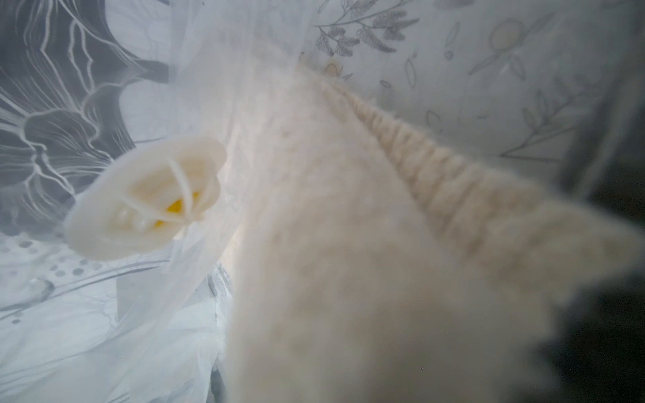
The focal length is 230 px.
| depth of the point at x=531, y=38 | 0.077 m. |
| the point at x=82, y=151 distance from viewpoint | 0.418 m. |
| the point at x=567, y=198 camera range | 0.074 m. |
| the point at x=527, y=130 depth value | 0.080 m. |
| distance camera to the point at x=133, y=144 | 0.461 m. |
